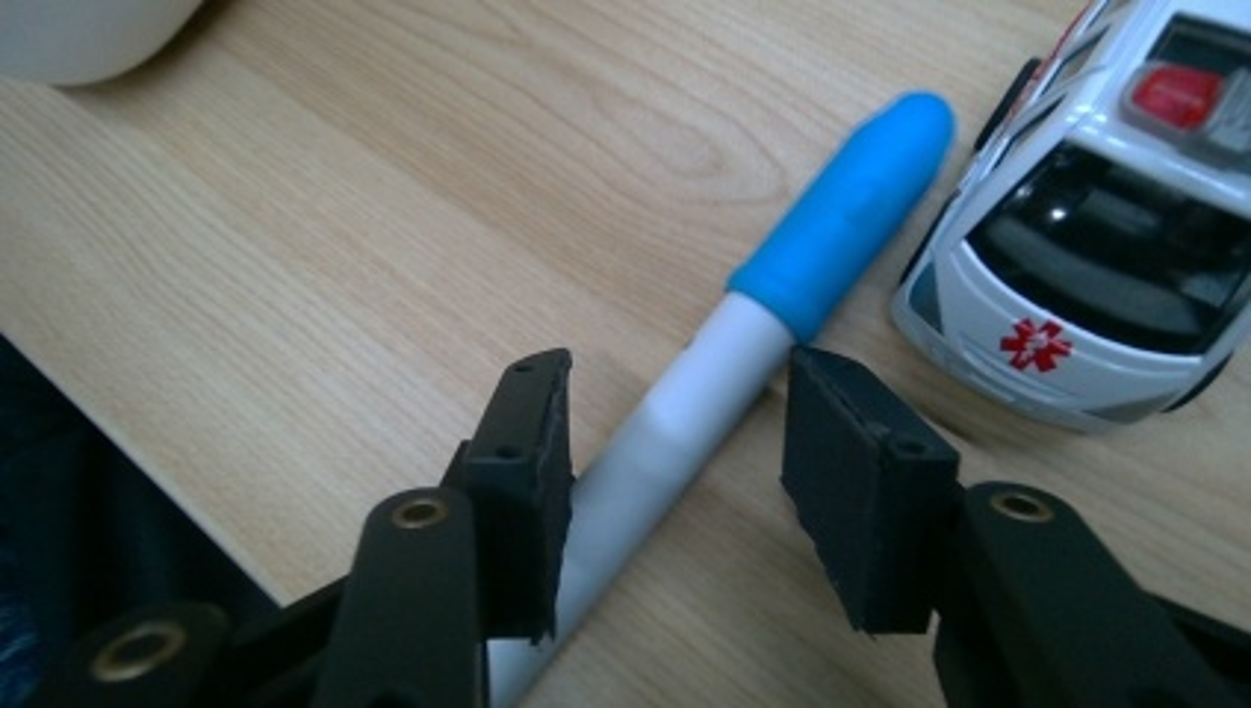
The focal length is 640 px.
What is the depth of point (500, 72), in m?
0.137
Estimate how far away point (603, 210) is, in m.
0.126
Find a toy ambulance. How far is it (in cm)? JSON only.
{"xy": [1075, 293], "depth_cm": 8.4}
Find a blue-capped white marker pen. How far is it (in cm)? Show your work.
Location: (801, 272)
Opposite edges: (671, 364), (737, 418)
Size in the image = √((737 - 671)² + (418 - 364)²) = 85 px
Real size ≈ 1.4 cm
Depth = focal length × real size / size in the image = 640 × 1.4 / 85 = 10.5 cm
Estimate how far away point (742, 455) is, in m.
0.111
